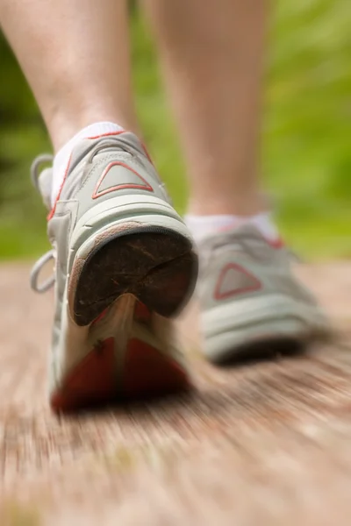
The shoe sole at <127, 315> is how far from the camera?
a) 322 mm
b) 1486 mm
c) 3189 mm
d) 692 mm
d)
